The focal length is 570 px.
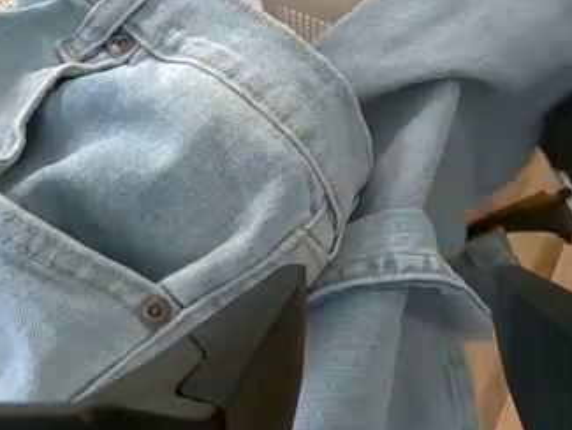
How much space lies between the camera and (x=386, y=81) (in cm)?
22.6

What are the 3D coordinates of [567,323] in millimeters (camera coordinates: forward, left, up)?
(75, -39, -15)

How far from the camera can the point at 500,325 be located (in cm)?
9.9

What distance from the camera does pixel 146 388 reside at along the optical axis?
0.06 metres

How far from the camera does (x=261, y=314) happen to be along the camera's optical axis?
8.2 cm

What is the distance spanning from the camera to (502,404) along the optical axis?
40.4 cm

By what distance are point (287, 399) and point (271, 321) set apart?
0.056ft

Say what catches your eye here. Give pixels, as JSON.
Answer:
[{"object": "jeans", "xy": [141, 173]}]

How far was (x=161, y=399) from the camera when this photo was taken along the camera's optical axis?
61mm

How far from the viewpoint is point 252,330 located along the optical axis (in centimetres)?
7.8

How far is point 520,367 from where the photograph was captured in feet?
0.29

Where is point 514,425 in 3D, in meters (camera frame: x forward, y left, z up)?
(0.399, -0.166, -0.152)

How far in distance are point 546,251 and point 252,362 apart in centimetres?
41.8
